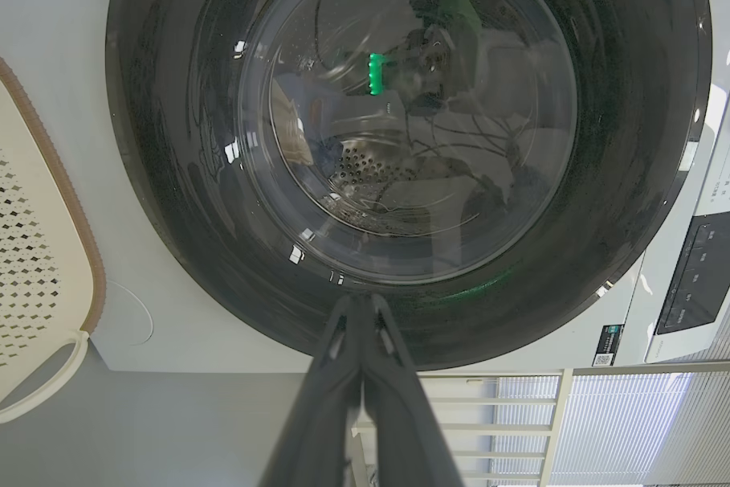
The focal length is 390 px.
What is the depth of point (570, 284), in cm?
34.9
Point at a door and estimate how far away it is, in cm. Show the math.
Location: (180, 157)
Edges: (124, 162), (678, 162)
Size in the image = 678 − 124 = 554 px
Physical size ≈ 44.0 cm
Depth = focal length × physical size ÷ size in the image = 390 × 44.0 ÷ 554 = 31.0 cm
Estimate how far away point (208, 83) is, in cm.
31.1
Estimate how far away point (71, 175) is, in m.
0.385
